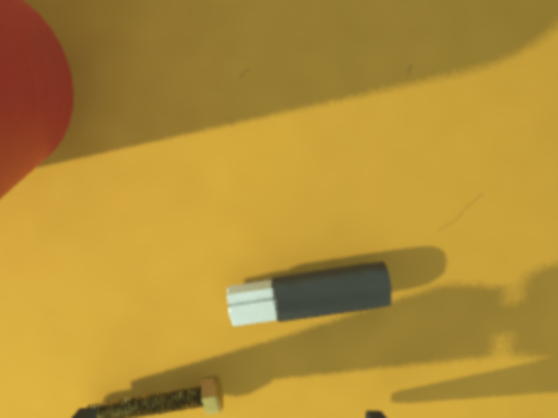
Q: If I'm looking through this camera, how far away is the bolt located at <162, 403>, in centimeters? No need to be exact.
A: 16
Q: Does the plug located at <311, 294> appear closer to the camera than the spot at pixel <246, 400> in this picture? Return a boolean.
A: true
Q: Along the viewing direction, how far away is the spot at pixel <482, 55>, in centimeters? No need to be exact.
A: 14
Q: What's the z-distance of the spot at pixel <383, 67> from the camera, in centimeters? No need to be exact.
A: 14
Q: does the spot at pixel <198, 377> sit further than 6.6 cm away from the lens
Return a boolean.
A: true
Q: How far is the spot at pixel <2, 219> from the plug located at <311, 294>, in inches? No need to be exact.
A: 4
